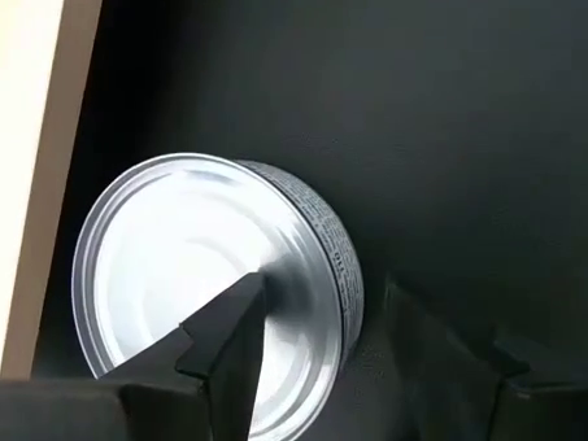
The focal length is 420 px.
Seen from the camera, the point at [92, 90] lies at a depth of 6in.
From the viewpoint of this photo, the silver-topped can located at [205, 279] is 5in away.
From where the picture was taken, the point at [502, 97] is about 4in away.
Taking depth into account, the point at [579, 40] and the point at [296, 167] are 3in apart.
